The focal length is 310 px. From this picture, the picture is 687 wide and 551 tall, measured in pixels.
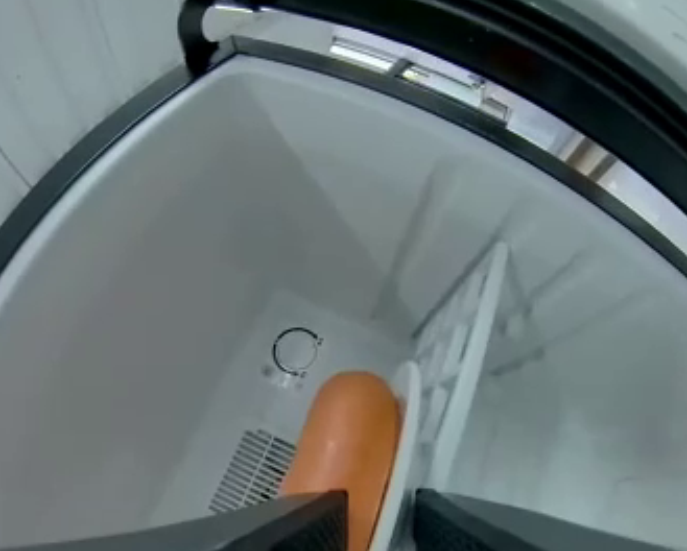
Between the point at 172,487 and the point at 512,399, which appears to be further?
the point at 512,399

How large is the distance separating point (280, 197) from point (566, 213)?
15.5 cm

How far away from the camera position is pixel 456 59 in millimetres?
113

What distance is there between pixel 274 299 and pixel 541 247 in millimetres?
228

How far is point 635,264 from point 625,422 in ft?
0.653

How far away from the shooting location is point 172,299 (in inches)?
6.32

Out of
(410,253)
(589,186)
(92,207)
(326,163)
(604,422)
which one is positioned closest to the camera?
(92,207)

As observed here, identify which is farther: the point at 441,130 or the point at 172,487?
the point at 172,487

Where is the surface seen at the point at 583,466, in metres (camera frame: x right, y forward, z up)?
(0.246, 0.228, -0.186)

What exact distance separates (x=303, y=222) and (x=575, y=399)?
0.888ft

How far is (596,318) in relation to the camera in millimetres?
150

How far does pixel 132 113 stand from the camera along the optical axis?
4.65 inches

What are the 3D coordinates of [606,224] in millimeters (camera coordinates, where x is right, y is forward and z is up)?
(116, 116, 28)

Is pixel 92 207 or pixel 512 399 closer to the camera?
pixel 92 207

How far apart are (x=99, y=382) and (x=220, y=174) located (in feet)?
0.379

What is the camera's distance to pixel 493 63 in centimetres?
10.6

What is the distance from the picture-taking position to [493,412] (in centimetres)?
26.2

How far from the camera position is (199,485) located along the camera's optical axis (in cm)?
21.2

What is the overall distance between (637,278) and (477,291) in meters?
0.083

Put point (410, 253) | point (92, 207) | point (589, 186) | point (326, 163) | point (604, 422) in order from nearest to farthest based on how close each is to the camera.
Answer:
point (92, 207) → point (589, 186) → point (326, 163) → point (410, 253) → point (604, 422)

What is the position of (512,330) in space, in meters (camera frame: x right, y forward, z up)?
(0.117, 0.197, -0.035)

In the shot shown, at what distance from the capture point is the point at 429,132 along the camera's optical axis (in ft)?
0.427

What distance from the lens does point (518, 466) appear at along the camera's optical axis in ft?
0.778
